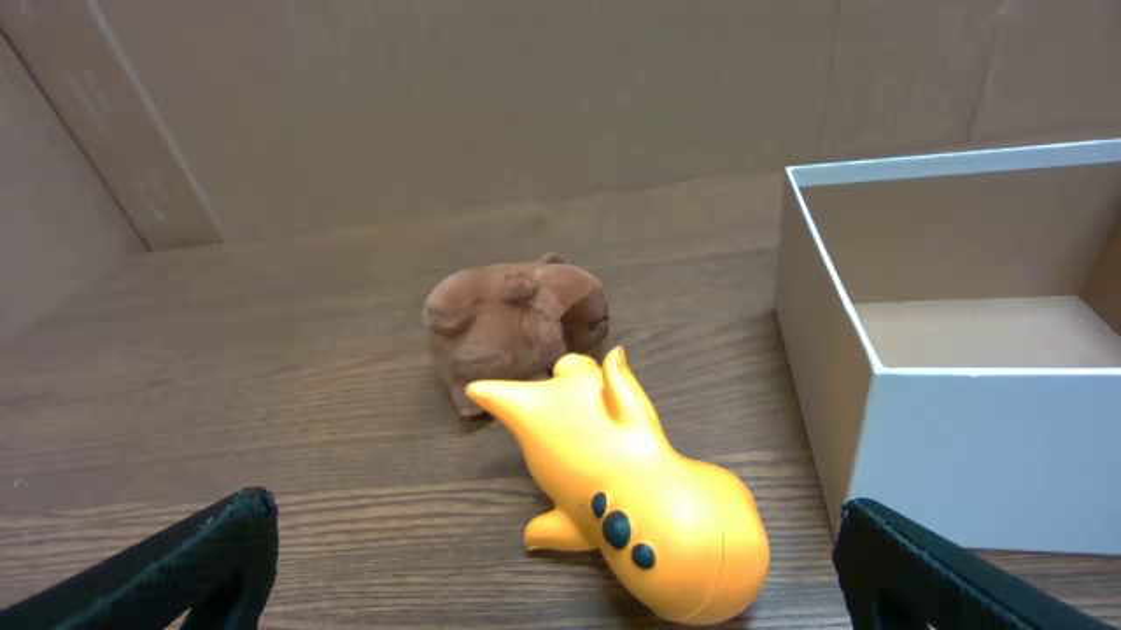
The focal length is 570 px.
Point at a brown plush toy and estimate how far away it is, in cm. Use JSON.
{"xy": [515, 314], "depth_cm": 32.7}
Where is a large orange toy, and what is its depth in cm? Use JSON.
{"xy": [655, 508], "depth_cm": 20.4}
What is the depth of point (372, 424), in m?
0.361
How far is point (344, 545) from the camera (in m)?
0.289
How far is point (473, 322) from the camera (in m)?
0.322
